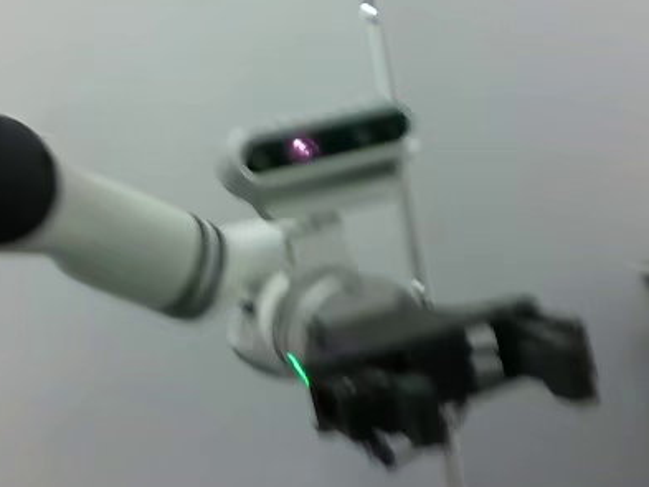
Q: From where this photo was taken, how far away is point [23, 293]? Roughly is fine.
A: 647mm
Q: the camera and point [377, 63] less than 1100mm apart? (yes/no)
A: yes
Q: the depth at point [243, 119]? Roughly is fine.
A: 651mm
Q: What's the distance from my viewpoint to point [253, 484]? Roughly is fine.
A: 683mm
